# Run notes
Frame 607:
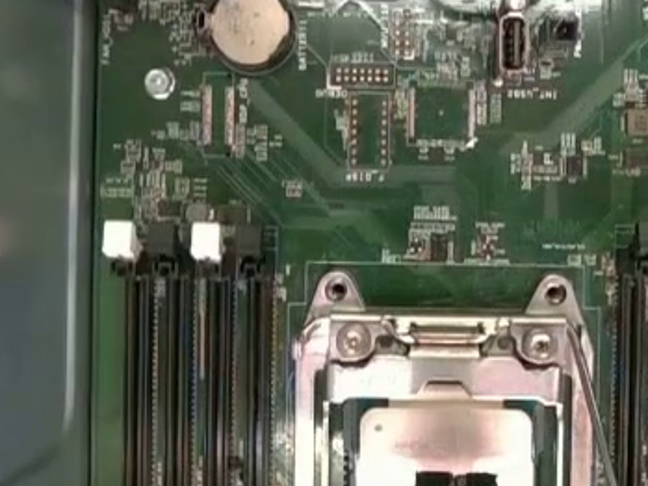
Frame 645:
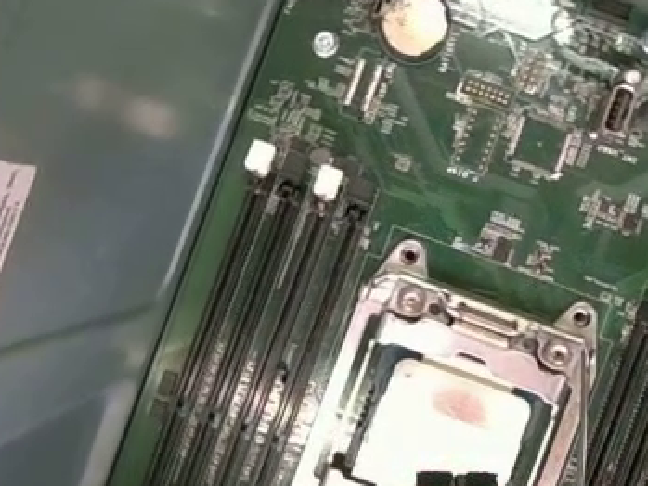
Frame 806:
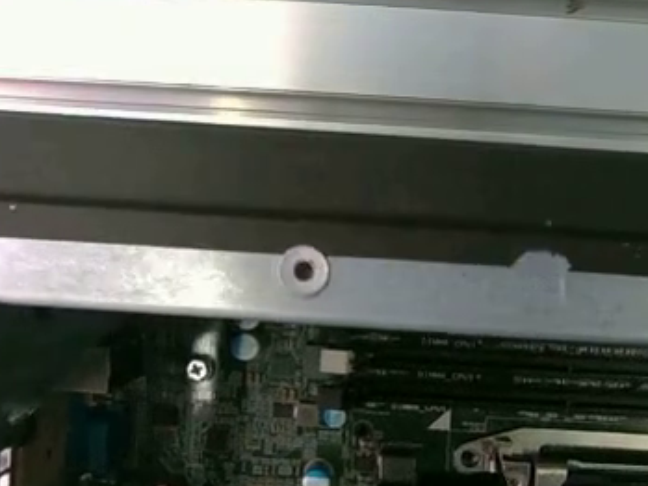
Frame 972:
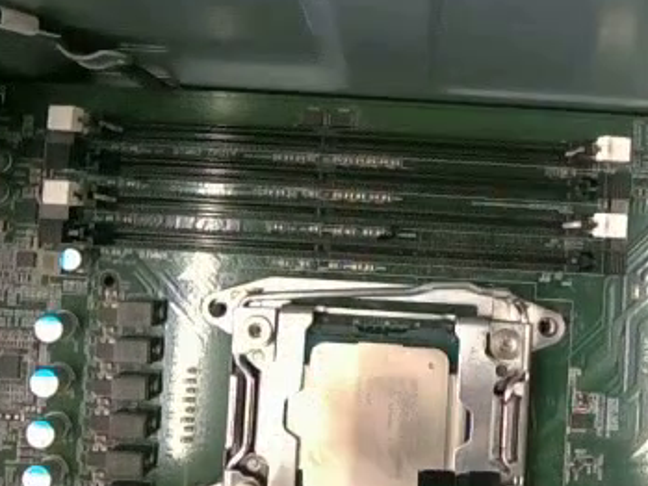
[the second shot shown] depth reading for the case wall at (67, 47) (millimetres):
124
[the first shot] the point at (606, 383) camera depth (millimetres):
181
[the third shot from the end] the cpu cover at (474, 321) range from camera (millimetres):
216
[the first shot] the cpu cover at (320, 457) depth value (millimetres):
189
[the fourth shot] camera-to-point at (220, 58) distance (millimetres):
201
